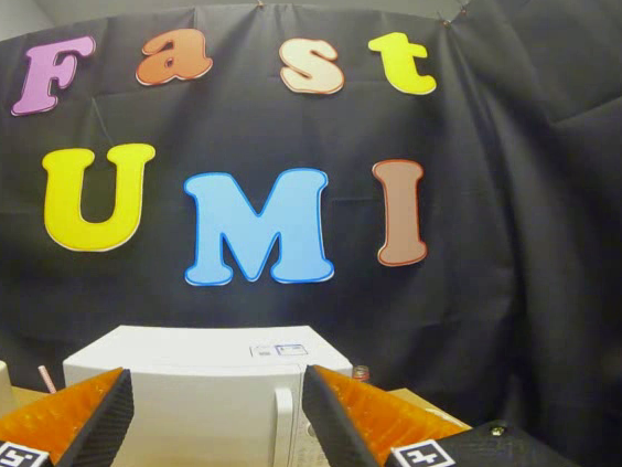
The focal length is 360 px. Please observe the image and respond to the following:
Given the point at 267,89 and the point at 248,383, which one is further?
the point at 267,89

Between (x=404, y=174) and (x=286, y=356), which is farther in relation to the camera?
(x=404, y=174)

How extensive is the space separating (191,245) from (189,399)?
1.592 ft

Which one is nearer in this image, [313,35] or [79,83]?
[79,83]

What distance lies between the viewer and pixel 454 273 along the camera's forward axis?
90.0cm

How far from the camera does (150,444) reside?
0.385m

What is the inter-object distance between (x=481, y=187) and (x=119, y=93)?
105.0 centimetres

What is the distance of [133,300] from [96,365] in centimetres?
41.3

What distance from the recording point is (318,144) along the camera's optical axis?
890mm

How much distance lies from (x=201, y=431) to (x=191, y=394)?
0.224ft

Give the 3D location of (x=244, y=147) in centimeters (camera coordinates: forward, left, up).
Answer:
(86.2, 15.9, 24.5)

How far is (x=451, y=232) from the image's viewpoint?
0.914m

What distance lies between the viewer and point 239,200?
2.752ft

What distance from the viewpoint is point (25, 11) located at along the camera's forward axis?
1.367 metres

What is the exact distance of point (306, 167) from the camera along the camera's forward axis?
2.875ft

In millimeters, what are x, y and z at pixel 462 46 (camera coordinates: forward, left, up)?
(1025, -579, 720)

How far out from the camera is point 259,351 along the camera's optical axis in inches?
20.78
